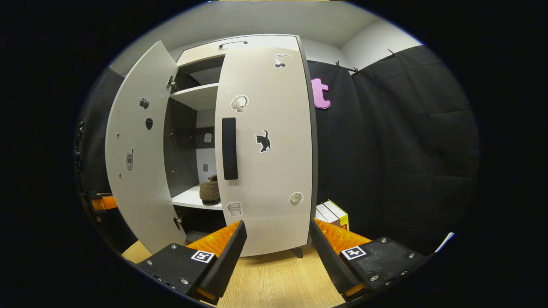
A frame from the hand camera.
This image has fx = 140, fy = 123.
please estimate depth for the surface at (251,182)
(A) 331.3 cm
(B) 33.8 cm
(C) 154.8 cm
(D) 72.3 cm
(B)
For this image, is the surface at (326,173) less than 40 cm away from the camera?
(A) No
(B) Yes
(A)
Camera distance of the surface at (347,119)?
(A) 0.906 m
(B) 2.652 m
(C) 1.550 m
(A)
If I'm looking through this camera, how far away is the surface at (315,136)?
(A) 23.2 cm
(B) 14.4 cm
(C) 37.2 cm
(C)
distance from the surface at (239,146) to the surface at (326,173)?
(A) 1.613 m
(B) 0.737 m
(B)
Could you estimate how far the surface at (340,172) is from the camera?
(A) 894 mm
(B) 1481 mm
(A)
